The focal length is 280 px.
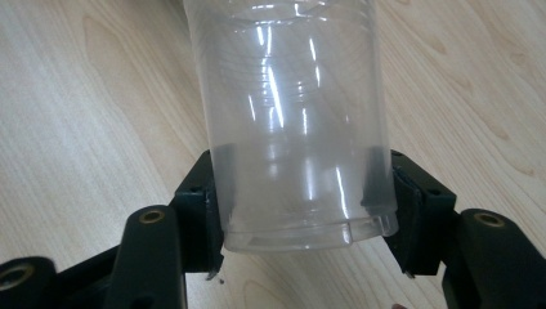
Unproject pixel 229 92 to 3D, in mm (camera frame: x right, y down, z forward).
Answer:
(-12, -17, 78)

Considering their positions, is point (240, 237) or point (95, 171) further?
point (95, 171)

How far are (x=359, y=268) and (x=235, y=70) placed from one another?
16.1cm

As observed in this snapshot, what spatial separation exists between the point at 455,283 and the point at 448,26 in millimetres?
239

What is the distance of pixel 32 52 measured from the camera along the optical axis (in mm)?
177

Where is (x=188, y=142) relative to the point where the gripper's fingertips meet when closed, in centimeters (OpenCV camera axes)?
(-6.3, -1.4, 7.0)

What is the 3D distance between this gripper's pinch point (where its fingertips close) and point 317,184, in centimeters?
3.8

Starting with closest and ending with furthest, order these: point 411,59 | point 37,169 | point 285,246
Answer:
point 285,246, point 37,169, point 411,59

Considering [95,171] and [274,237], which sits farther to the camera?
[95,171]

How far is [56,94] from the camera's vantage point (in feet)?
0.575

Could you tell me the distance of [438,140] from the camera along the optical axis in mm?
210

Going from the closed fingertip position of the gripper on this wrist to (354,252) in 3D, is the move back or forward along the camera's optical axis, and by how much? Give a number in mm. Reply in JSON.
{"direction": "forward", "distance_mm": 73}

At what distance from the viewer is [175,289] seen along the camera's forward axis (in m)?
0.048

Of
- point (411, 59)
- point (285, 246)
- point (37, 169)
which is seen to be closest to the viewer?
point (285, 246)

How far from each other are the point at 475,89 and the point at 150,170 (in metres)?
0.254

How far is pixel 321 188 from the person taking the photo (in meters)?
0.075

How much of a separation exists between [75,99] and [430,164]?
247 mm

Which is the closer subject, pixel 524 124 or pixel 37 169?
pixel 37 169

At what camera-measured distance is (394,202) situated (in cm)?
8.1

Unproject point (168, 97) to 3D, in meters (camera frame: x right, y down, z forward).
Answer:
(-0.069, -0.038, 0.186)

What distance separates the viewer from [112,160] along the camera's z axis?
0.569 ft

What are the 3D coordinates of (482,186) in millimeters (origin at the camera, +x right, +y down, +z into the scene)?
(158, 24, 209)

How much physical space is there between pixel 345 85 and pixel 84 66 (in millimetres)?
180

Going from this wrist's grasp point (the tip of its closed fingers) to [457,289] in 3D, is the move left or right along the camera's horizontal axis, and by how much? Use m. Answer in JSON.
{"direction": "right", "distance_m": 0.034}

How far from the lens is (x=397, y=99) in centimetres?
21.1

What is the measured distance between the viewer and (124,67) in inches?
7.26

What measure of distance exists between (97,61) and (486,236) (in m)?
0.218
